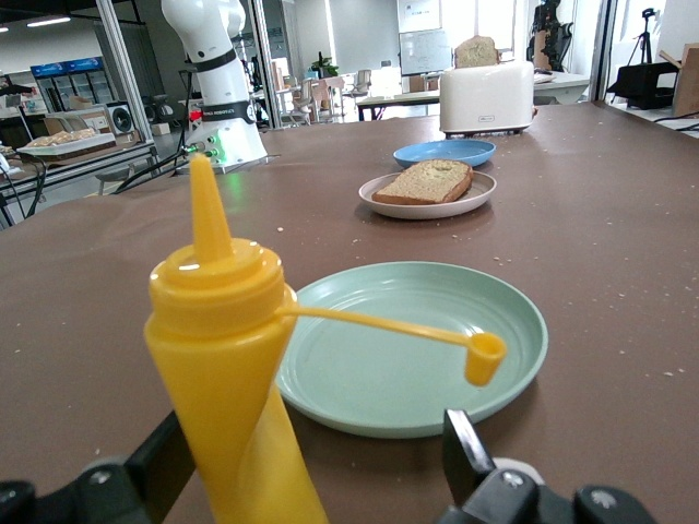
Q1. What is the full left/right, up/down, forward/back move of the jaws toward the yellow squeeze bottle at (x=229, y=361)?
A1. 1.9 cm to the left; 4.3 cm up; 5.7 cm back

